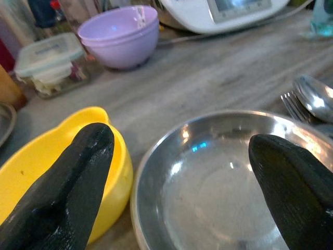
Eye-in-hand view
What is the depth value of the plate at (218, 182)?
Estimated at 0.192 m.
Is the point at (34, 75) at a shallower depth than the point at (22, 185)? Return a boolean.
False
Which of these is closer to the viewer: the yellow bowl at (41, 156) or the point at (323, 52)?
That would be the yellow bowl at (41, 156).
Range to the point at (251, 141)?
Approximately 0.103 m.
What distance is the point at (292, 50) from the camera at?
Maybe 0.344 m.
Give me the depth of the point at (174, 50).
0.425 m, roughly.
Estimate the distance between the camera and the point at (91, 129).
It's 0.090 m away.
